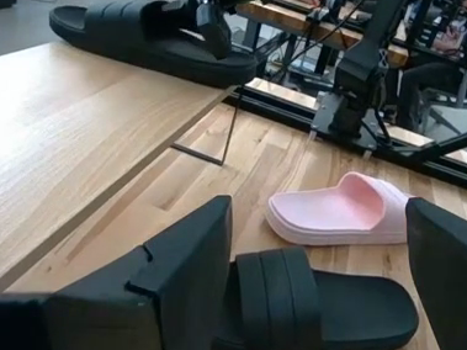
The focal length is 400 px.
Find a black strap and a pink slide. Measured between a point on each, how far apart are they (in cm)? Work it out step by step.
Black strap: at (279, 293), depth ≈ 34.8 cm
Pink slide: at (348, 213), depth ≈ 53.2 cm
Difference in the image plane ≈ 9.6 cm
Depth difference = 53.2 - 34.8 = 18.4 cm
Distance = √(difference in the image plane² + depth difference²) = √(9.6² + 18.4²) = 20.8 cm
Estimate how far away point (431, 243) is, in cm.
8.8
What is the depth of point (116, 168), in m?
0.293
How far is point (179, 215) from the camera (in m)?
0.485
